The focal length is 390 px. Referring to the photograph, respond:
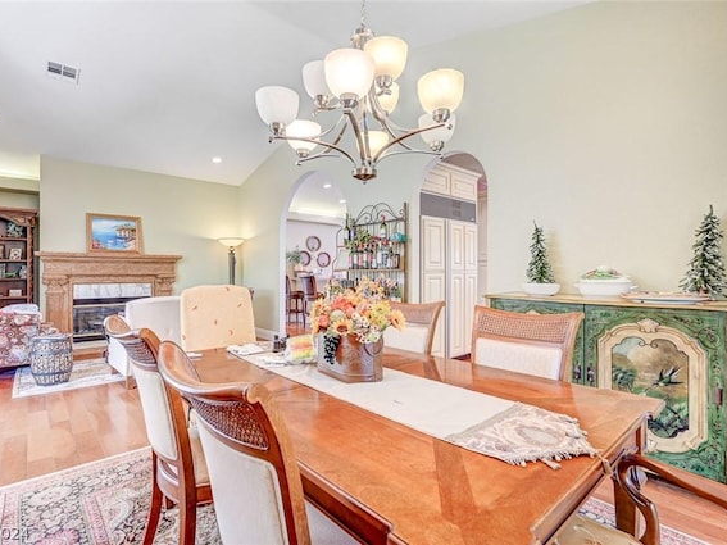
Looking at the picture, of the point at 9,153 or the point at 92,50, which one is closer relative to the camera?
the point at 92,50

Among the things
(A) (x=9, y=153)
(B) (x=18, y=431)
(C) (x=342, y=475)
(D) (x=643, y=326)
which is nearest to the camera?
(C) (x=342, y=475)

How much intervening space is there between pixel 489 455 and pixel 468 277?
15.4ft

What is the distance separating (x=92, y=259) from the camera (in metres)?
5.95

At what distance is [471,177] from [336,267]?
7.63ft

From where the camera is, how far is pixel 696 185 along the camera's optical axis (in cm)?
255

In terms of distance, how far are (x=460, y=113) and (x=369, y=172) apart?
1.96m

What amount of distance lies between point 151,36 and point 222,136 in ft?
6.49

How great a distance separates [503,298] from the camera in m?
2.96

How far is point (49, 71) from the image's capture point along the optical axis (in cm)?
402

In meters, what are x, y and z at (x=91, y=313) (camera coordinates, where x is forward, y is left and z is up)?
(6.11, 4.27, -0.64)

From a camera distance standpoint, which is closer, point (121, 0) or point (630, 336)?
point (630, 336)

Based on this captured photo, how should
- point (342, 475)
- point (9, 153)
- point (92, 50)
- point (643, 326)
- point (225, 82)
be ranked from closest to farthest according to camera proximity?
point (342, 475) < point (643, 326) < point (92, 50) < point (225, 82) < point (9, 153)

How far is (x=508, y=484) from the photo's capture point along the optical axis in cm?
84

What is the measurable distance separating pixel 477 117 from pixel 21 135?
5731 millimetres

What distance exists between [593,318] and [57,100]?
5.86 meters

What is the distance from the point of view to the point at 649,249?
2.75 metres

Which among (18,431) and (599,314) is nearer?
(599,314)

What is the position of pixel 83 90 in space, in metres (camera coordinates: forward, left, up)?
(4.38, 3.15, 2.05)

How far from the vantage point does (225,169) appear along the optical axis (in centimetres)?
677

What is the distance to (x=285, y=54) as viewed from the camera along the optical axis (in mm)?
4223

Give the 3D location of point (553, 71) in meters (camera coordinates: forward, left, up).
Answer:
(3.20, -1.55, 1.64)

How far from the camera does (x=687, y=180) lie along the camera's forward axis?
259 cm
